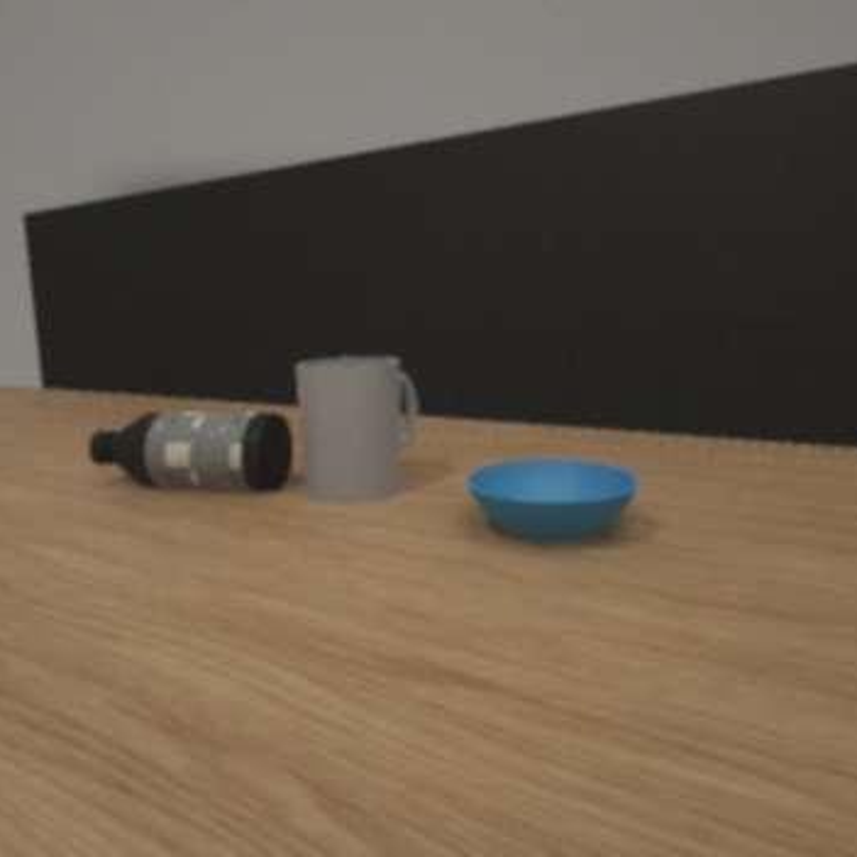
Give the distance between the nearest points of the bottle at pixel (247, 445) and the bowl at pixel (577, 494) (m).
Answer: 0.16 metres
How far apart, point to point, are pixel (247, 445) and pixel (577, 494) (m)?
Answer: 0.24 metres
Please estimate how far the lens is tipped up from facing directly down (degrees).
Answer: 79 degrees
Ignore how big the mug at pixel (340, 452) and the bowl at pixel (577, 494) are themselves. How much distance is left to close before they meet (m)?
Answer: 0.08 metres
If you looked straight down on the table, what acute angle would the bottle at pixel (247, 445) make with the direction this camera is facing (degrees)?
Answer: 75 degrees
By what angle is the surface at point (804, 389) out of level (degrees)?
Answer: 90 degrees
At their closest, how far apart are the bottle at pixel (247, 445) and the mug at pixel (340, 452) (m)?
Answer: 0.02 metres
